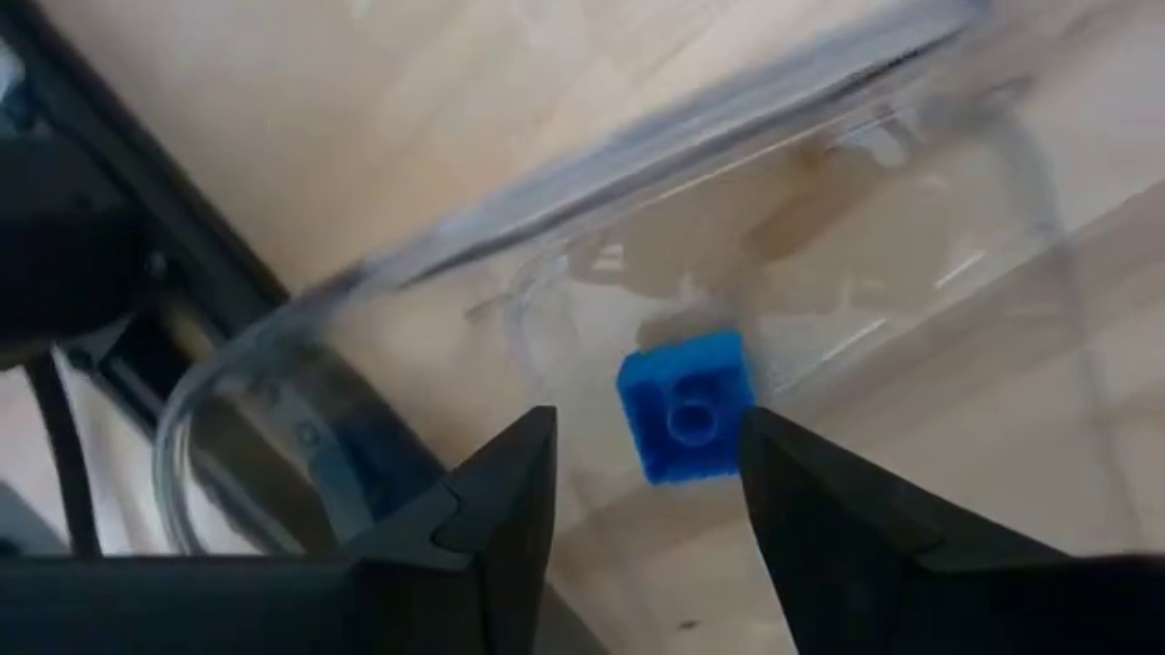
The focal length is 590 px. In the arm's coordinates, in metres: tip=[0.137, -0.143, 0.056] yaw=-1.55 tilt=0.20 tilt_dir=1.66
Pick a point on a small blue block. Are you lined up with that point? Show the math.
Small blue block: pixel (685, 390)
Going straight down, the gripper lands at: (668, 319)
Error right in the image ≈ 0.006 m
Error up in the image ≈ -0.009 m
Image right, in the arm's axes = (cos(yaw), sin(yaw)) = (cos(-1.55), sin(-1.55)) = (0.021, -1.000)
Image up, in the arm's axes = (-sin(yaw), cos(yaw)) = (1.000, 0.021)
Move = error right × image right + error up × image up = 0.006 × (0.021, -1.000) + (-0.009) × (1.000, 0.021) = (-0.009, -0.006) m
New position = tip + move = (0.137, -0.143) + (-0.009, -0.006) = (0.128, -0.149) m
Distance to move = √((-0.009)² + (-0.006)²) = 0.011 m
Lined up (within 0.02 m)? 0.011 < 0.02, so yes
